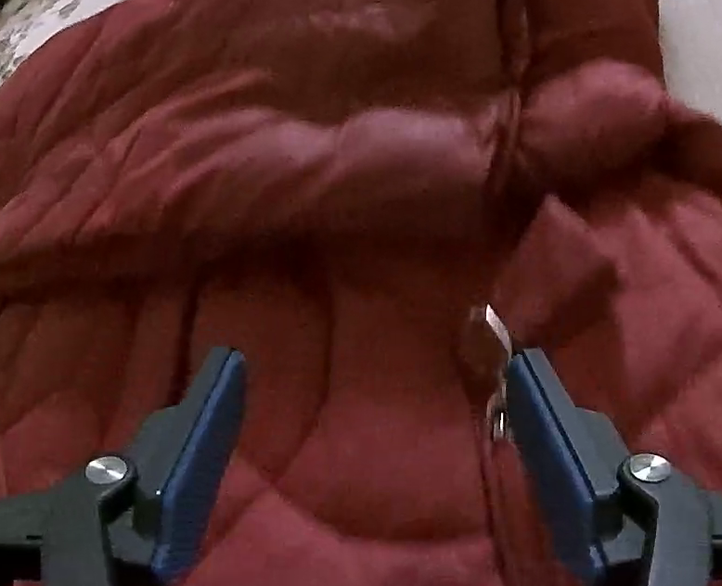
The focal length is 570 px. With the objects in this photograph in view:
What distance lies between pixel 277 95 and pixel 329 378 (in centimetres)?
10.3

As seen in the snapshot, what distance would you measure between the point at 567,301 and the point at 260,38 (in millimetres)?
152

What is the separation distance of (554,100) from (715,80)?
9.0 cm

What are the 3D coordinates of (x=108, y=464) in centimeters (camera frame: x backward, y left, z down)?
(-8.2, 4.0, 2.8)

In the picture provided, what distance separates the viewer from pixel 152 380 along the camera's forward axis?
20.9 cm

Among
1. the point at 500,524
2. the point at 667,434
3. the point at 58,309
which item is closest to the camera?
the point at 667,434

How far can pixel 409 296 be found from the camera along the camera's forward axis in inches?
7.24

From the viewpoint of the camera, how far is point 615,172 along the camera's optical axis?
0.556ft

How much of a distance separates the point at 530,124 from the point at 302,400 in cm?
11.6

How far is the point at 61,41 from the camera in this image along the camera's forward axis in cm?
28.8

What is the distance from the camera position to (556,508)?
88 millimetres

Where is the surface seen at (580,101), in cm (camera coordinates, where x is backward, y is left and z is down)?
(-17.1, -7.3, -6.2)

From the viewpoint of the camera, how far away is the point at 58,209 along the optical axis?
0.23m

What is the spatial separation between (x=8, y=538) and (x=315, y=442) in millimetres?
111

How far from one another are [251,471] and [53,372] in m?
0.13

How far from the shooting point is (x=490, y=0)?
0.17 m

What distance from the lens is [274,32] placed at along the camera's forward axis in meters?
0.20

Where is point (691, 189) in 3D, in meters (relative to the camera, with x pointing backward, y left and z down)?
(-0.157, -0.105, -0.030)

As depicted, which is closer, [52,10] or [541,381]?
[541,381]

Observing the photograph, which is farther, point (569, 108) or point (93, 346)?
point (93, 346)

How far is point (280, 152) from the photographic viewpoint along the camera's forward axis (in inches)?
7.30

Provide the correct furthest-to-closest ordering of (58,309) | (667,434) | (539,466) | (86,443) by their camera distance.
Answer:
1. (58,309)
2. (86,443)
3. (667,434)
4. (539,466)

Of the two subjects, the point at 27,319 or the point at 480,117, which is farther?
the point at 27,319
